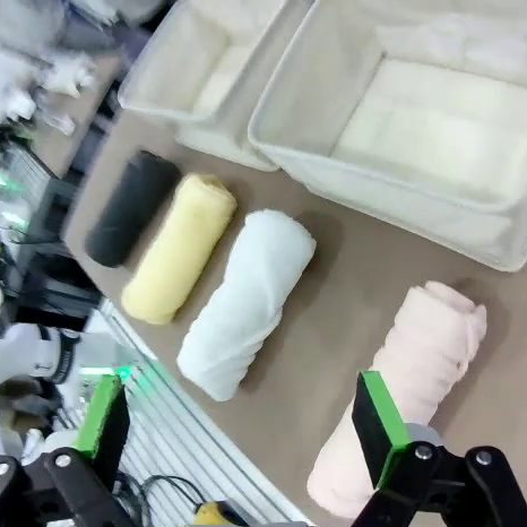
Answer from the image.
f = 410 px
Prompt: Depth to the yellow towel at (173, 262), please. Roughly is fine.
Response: around 54 cm

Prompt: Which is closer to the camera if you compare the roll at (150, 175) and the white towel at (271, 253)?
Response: the white towel

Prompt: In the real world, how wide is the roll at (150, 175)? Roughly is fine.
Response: around 8 cm

